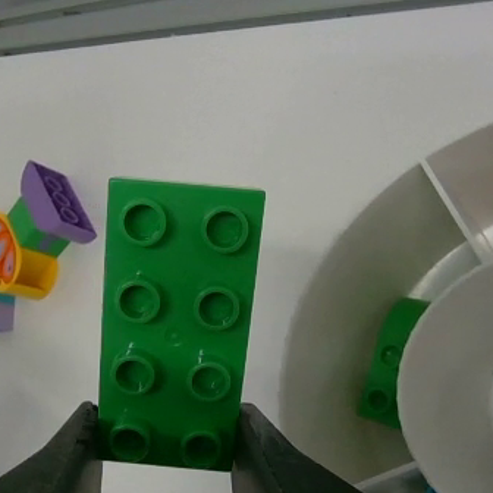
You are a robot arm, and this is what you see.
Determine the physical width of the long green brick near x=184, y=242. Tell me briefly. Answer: The physical width of the long green brick near x=184, y=242 comes out to 1.2 inches.
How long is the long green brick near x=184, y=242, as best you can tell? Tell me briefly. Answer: The actual length of the long green brick near x=184, y=242 is close to 2.4 inches.
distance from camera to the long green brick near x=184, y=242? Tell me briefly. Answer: The long green brick near x=184, y=242 lies at roughly 4.8 inches from the camera.
